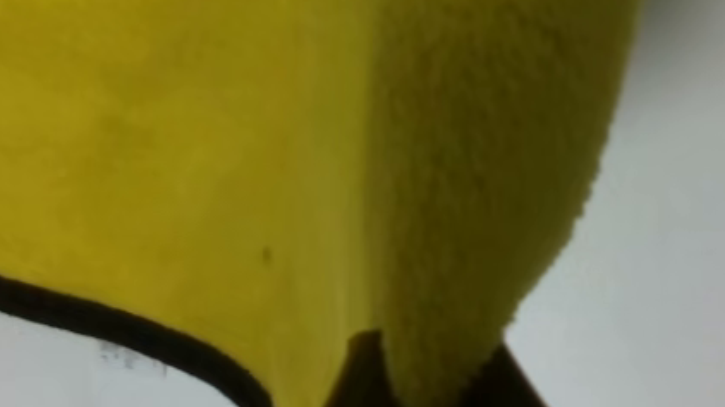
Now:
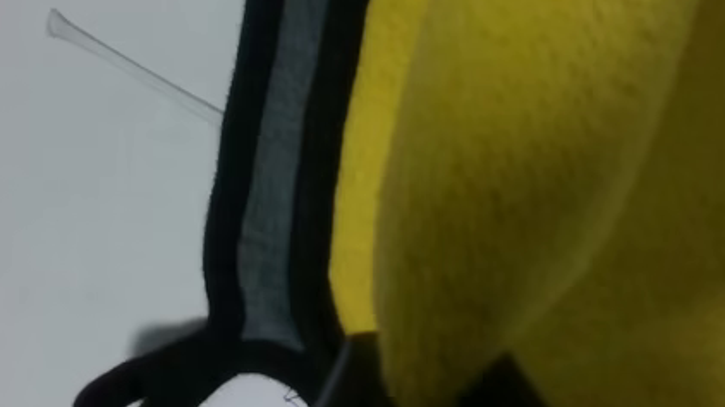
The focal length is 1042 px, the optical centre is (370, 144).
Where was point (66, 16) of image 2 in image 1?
out of view
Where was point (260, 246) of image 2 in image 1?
out of view
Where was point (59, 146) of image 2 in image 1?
out of view
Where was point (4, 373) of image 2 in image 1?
out of view
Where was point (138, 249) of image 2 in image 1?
out of view
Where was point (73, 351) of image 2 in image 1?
out of view
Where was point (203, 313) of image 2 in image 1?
out of view
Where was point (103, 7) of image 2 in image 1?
out of view
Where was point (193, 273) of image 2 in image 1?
out of view
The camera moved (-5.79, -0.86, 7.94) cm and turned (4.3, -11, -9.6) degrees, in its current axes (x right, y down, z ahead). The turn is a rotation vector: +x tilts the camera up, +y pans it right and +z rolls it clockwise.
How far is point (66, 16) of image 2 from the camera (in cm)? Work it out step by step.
In image 1: out of view, so can't triangulate
Depth by eye ≈ 24.5 cm
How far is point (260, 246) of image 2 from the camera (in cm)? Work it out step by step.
In image 1: out of view, so can't triangulate
Depth by eye ≈ 22.7 cm
